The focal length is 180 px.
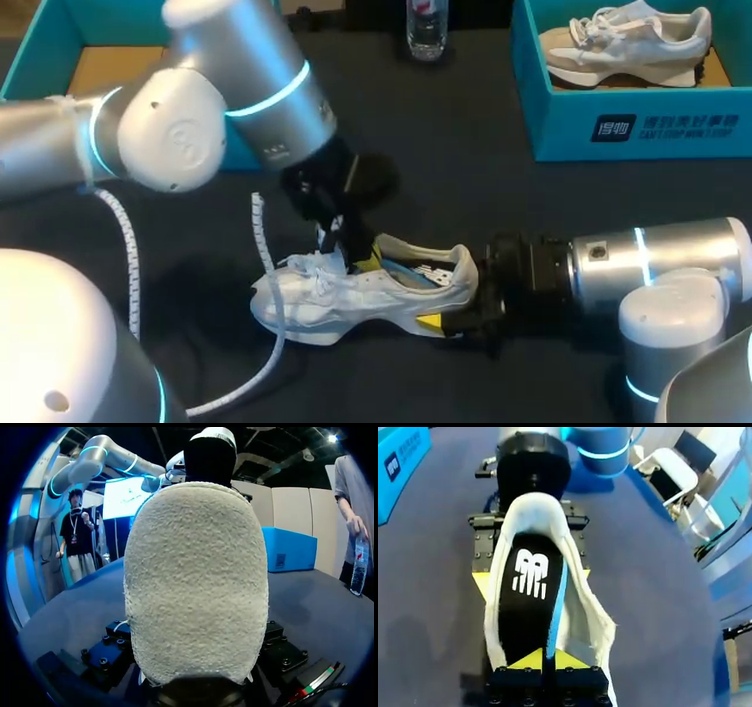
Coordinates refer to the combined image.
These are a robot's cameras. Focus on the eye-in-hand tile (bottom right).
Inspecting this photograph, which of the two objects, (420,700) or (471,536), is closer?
(420,700)

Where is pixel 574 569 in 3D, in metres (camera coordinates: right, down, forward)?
(0.008, 0.001, 0.140)

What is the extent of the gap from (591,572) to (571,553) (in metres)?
0.116

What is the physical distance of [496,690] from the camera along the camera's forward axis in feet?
0.215

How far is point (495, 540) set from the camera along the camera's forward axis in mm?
181

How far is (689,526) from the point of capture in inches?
62.35

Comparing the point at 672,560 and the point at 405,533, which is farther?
the point at 672,560

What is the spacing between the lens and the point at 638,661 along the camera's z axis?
205mm

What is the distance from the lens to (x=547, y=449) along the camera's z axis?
12.6 centimetres

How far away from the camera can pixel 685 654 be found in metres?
0.225

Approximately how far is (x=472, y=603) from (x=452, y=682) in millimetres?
98

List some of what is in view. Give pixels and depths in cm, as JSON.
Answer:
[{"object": "black insole", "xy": [529, 583], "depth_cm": 15.3}]

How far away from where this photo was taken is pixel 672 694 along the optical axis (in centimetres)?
18.7

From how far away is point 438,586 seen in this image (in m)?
0.190

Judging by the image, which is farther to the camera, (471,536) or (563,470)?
(471,536)

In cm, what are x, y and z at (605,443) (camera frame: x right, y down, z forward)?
(7.0, -20.1, 24.0)

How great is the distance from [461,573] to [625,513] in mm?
317

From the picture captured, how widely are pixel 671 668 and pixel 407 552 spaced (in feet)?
1.436
